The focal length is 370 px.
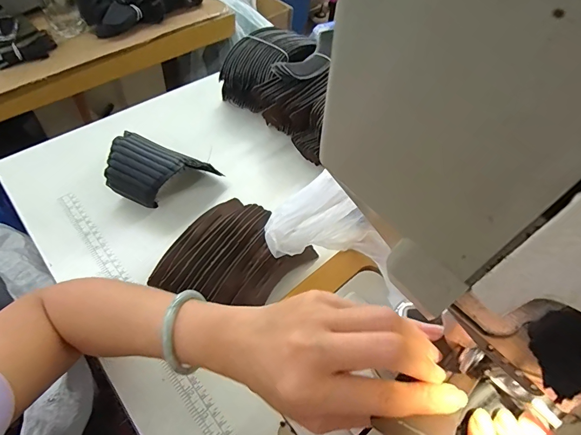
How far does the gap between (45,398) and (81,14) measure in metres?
0.632

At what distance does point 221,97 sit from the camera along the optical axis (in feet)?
1.981

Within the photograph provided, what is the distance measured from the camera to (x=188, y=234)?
425 mm

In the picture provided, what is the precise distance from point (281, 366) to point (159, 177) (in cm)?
30.8

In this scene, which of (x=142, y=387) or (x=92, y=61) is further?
(x=92, y=61)

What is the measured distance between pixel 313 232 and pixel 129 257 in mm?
223

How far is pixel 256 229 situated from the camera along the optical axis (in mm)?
439

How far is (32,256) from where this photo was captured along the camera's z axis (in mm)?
492

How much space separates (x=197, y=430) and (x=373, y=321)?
250mm

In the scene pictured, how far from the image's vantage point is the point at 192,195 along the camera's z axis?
0.494 m

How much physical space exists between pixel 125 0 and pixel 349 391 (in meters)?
0.730

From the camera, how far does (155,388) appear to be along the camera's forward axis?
357 mm

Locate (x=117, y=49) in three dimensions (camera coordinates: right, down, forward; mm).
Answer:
(-310, -299, 641)

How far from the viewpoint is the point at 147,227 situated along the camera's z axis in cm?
46.2

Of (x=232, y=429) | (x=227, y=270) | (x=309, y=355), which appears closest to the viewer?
(x=309, y=355)

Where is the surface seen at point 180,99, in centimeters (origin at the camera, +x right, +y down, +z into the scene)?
(-17.9, -19.3, 59.3)

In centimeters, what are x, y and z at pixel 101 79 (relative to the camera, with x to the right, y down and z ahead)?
(-34.0, -24.8, 64.3)

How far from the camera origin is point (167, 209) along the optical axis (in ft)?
1.573

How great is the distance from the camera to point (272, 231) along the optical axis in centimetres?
38.9

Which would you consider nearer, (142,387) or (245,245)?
(142,387)

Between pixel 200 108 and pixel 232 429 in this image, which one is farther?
pixel 200 108

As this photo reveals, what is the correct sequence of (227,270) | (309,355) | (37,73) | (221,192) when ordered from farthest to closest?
(37,73) → (221,192) → (227,270) → (309,355)

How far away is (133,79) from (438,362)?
804mm
